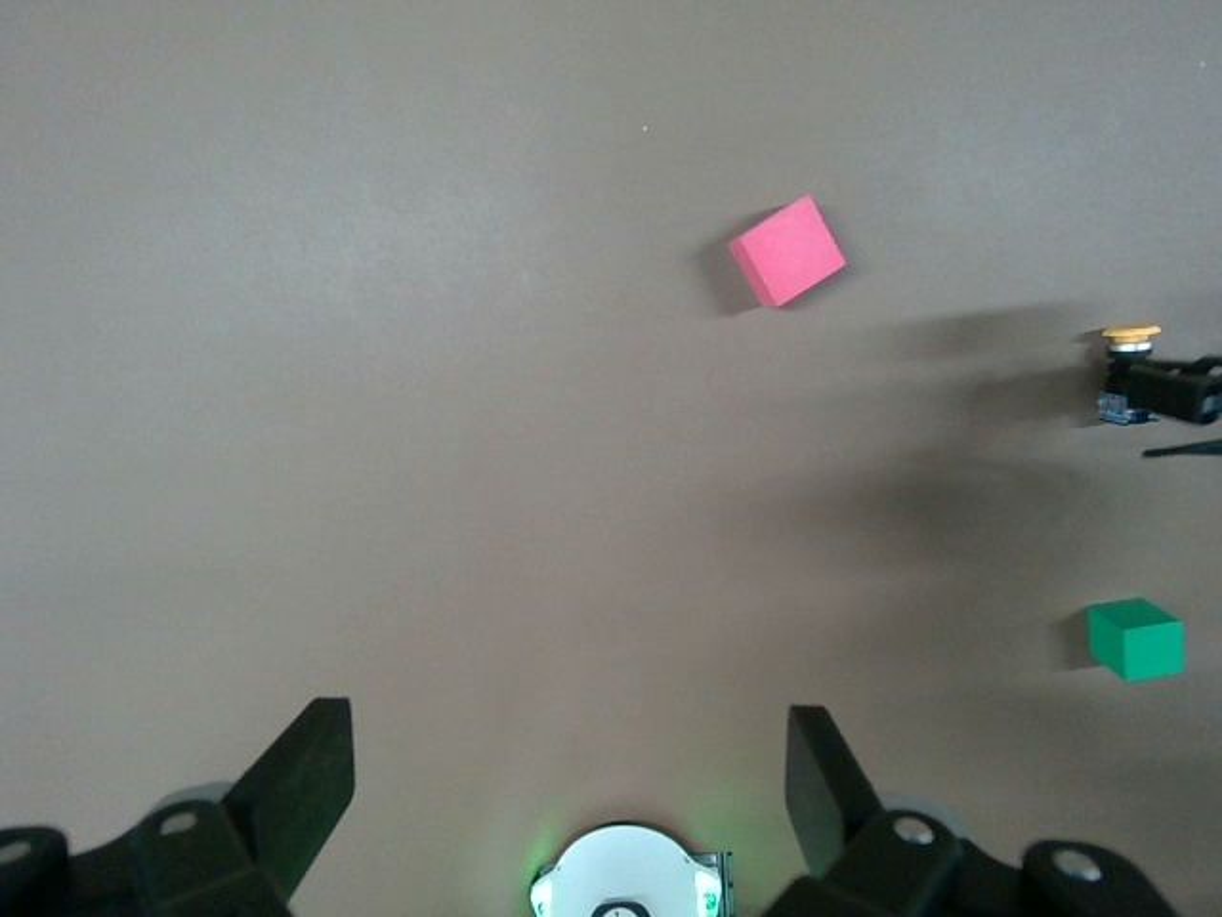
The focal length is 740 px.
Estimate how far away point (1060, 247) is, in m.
0.60
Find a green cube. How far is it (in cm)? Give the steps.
Position in the image: (1135, 635)
Edge pixels: (1136, 598), (1136, 679)
Size in pixels = 679 − 598 = 81 px
Actual size ≈ 7.2 cm
Distance from the camera = focal length × actual size / size in pixels = 740 × 7.2 / 81 = 65.8 cm
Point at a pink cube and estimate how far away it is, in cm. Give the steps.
Position in the image: (787, 253)
Edge pixels: (749, 277), (828, 228)
Size in pixels = √((828 − 749)² + (277 − 228)²) = 93 px
Actual size ≈ 6.7 cm
Distance from the camera = focal length × actual size / size in pixels = 740 × 6.7 / 93 = 53.3 cm
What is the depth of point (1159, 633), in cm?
62.0
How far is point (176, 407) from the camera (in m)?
0.63
